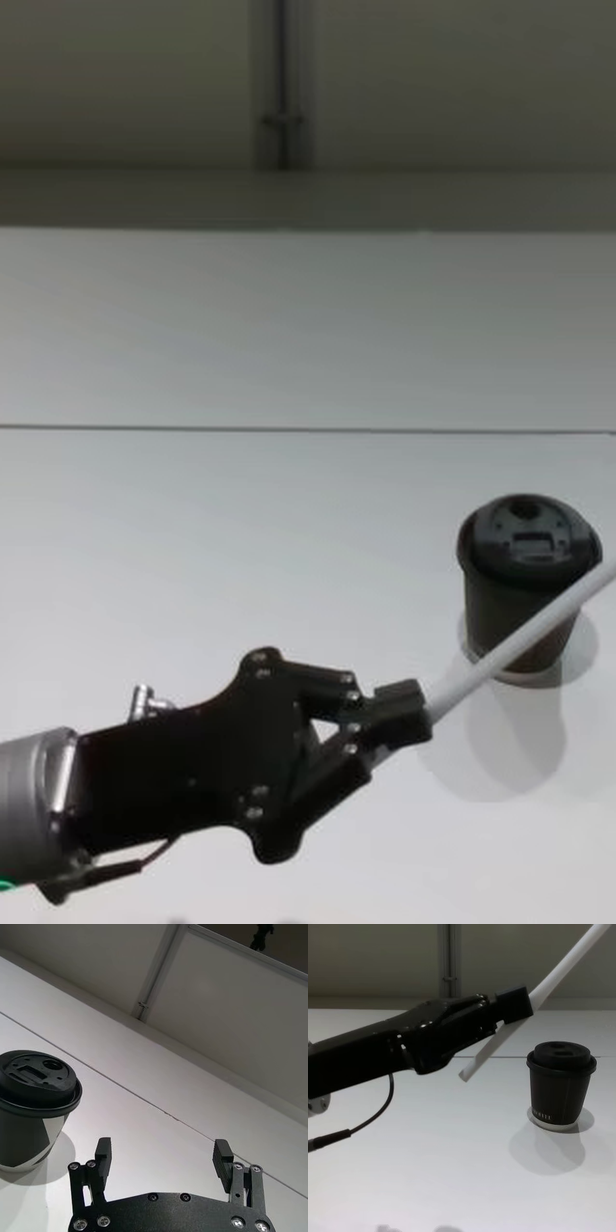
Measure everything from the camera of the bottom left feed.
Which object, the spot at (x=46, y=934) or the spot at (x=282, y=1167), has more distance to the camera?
the spot at (x=46, y=934)

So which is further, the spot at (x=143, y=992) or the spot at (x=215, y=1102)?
the spot at (x=143, y=992)

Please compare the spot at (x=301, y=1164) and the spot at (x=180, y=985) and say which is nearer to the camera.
the spot at (x=301, y=1164)

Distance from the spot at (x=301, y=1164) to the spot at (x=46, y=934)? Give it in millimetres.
1128 mm

